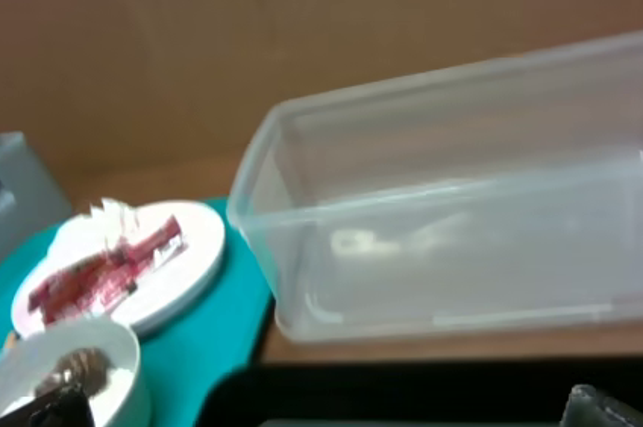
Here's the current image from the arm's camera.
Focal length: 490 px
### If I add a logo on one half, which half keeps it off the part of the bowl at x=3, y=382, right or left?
Right.

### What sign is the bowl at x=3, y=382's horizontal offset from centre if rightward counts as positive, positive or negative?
Negative.

